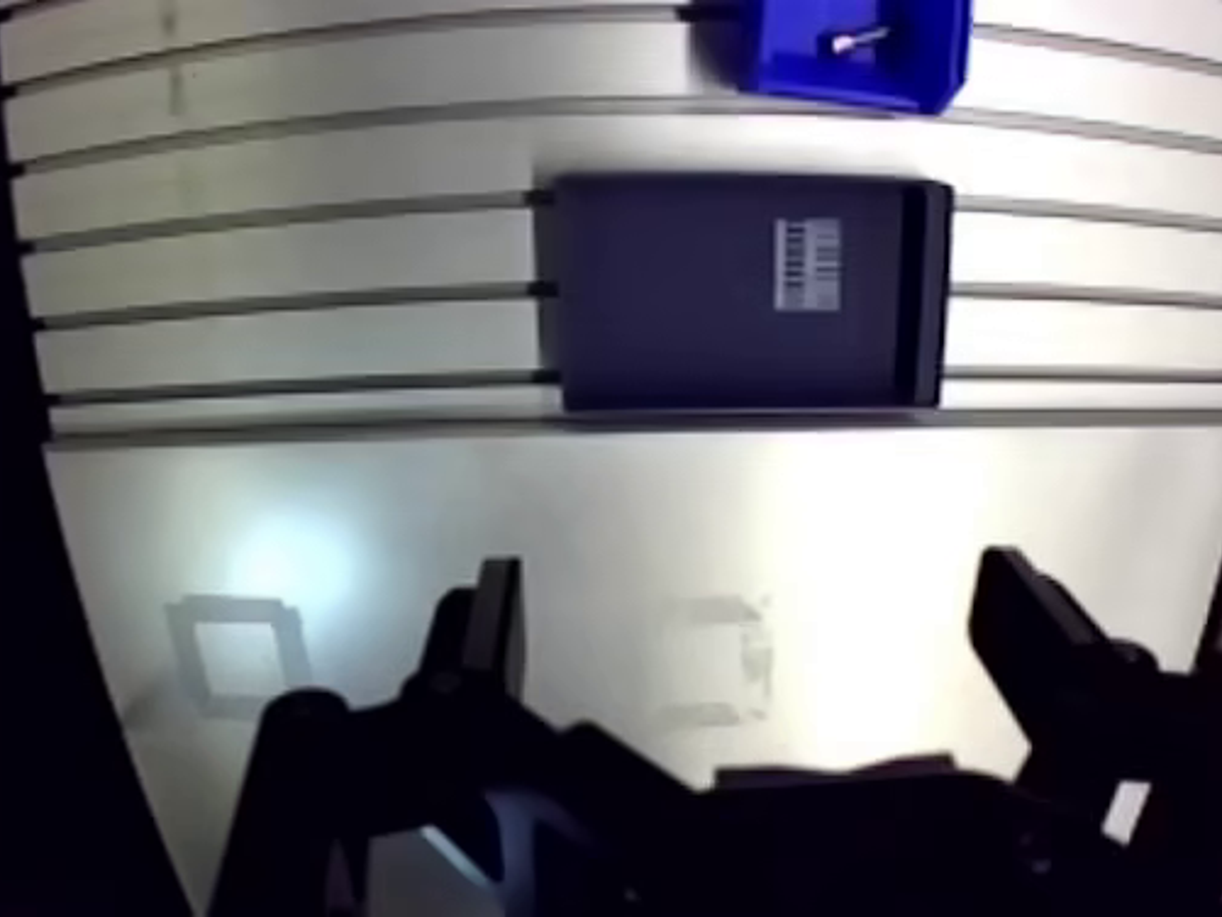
The horizontal direction the small silver bolt must move in the image to reach the shallow black tray at (657, 318) is left.
In this shot, the vertical image direction of the shallow black tray at (657, 318) with respect to the small silver bolt is down.
